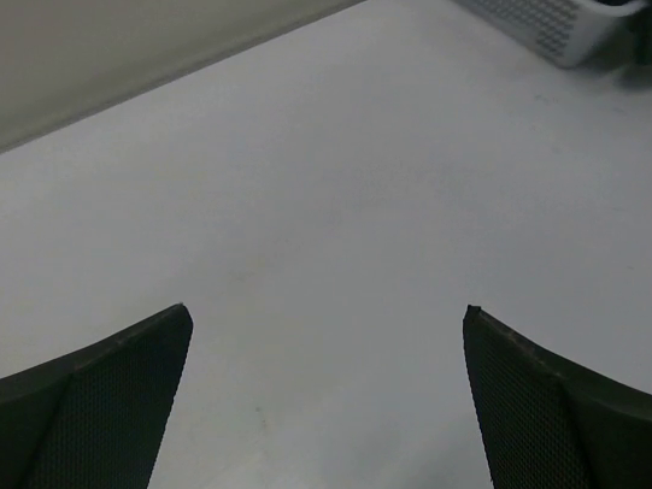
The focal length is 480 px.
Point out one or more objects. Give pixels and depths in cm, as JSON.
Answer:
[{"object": "basket", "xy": [523, 5], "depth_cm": 59.7}]

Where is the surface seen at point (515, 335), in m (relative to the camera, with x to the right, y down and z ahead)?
(0.048, 0.023, 0.117)

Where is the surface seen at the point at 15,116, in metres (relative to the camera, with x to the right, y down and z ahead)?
(-0.331, -0.136, 0.516)

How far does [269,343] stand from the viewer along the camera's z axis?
393 mm

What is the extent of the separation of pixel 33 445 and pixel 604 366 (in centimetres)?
42.6

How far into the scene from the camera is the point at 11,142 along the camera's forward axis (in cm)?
51.2

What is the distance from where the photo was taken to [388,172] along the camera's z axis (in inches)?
19.71

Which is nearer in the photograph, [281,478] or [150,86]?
[281,478]

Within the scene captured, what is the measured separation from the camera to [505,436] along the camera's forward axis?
4.30 inches

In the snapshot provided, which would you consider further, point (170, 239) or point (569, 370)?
point (170, 239)

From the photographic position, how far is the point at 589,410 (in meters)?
0.072

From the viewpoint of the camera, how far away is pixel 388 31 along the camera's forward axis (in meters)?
0.640

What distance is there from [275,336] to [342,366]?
0.062 m

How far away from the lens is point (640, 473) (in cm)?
5.9

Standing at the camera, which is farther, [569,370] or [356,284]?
[356,284]

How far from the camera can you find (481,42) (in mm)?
630

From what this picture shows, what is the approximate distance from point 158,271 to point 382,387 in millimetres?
222

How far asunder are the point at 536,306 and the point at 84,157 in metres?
0.473
